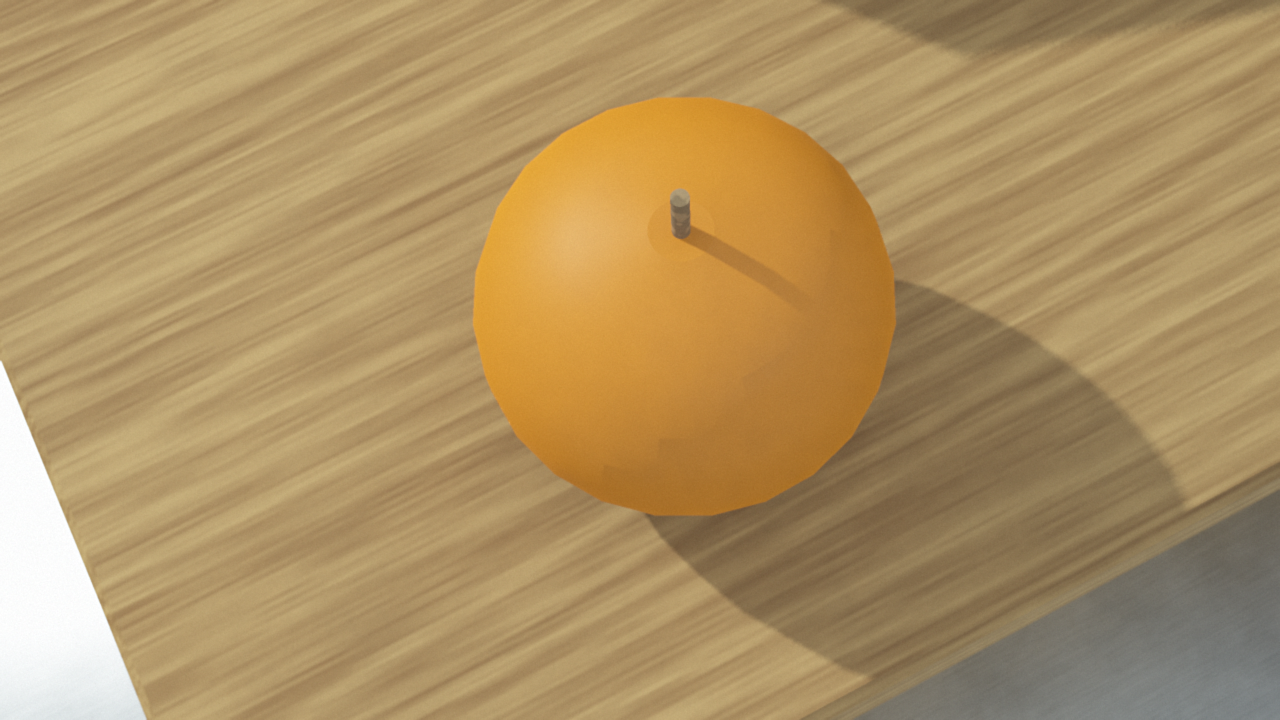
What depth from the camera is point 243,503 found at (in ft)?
0.865

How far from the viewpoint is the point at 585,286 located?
0.215 meters

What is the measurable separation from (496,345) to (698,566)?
0.178 ft

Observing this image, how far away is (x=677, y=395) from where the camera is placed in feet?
0.702

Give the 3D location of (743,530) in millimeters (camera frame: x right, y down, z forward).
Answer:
(16, 27, 259)

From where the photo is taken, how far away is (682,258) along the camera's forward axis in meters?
0.213

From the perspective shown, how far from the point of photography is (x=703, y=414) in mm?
215

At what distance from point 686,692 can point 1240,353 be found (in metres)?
0.105

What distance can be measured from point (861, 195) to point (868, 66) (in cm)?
5.9

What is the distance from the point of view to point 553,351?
0.715 feet

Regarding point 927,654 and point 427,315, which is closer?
point 927,654

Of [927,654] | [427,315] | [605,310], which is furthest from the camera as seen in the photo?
[427,315]

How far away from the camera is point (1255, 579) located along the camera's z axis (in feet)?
3.210

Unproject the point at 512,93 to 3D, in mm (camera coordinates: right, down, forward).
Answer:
(-22, -46, 286)

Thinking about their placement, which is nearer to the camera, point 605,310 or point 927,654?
point 605,310

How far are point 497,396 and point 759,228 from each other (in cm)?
4.6

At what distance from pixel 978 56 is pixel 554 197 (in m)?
0.099

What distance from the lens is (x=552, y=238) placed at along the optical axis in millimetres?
219

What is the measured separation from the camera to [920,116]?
0.281m

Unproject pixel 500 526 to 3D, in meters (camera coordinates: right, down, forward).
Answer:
(-0.022, 0.026, 0.261)

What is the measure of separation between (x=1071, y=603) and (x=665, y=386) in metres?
0.818

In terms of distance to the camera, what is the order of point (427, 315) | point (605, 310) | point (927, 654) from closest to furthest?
point (605, 310), point (927, 654), point (427, 315)
